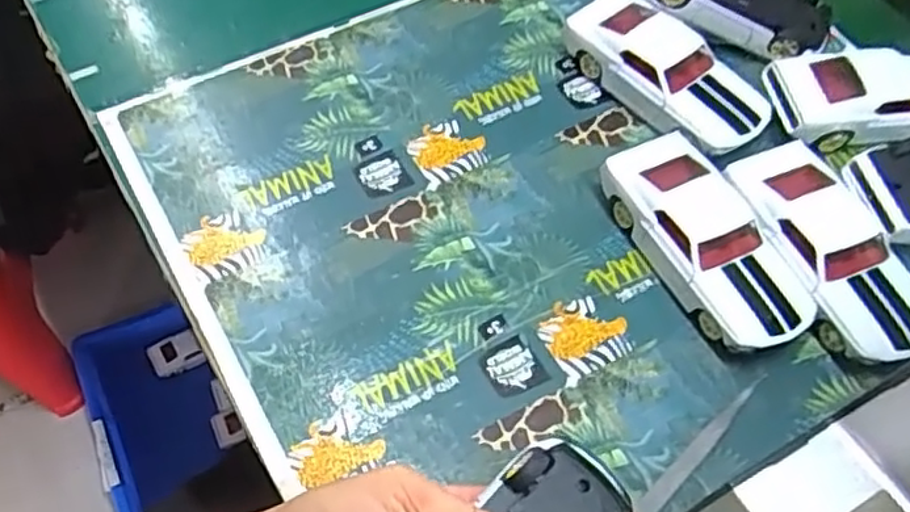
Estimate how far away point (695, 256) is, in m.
0.39
